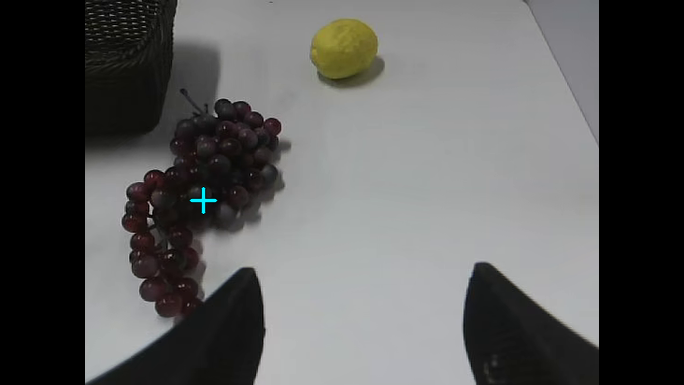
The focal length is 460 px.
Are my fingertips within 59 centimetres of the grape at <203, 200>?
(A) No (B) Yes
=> B
